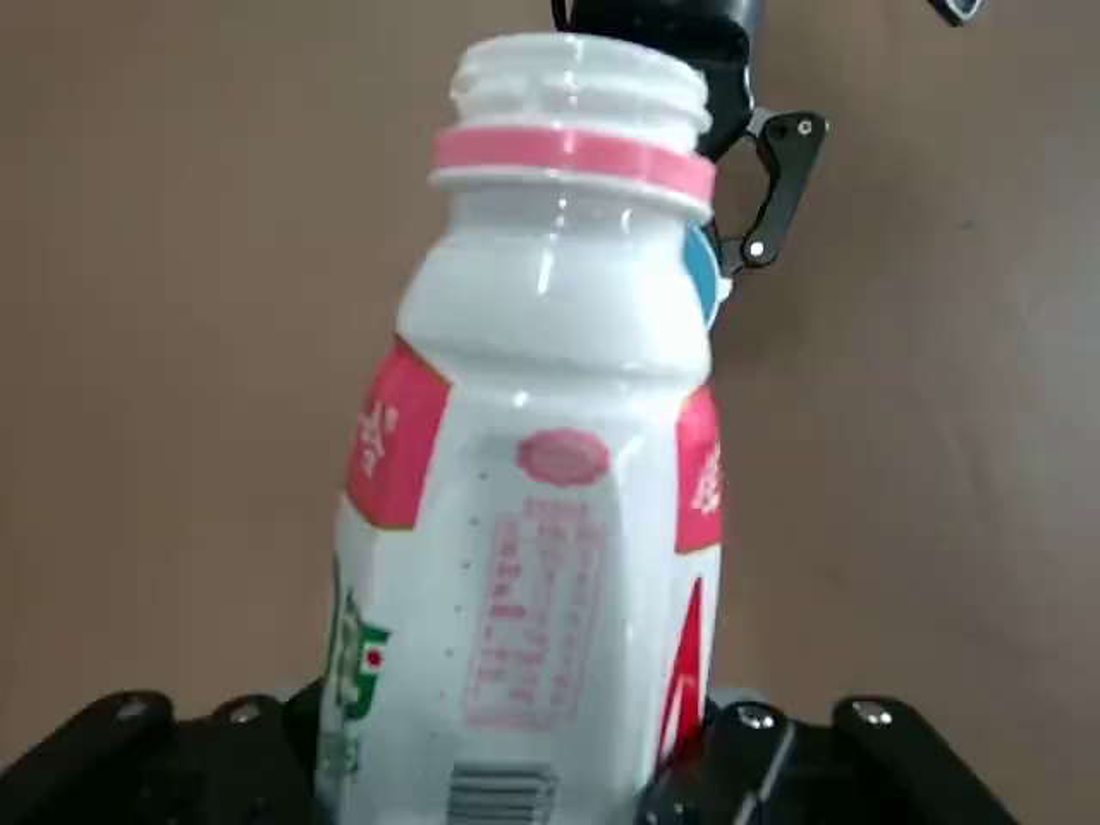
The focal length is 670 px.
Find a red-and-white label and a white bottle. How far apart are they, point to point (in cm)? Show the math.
Red-and-white label: at (406, 396), depth ≈ 8.6 cm
White bottle: at (528, 523), depth ≈ 8.4 cm
Difference in the image plane ≈ 2.3 cm
Depth difference = 8.6 - 8.4 = 0.2 cm
Distance = sqrt(difference in the image plane^2 + depth difference^2) = sqrt(2.3^2 + 0.2^2) = 2.3 cm
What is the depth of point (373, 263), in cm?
31.8
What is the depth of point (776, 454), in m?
0.29
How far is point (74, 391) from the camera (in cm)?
29.0
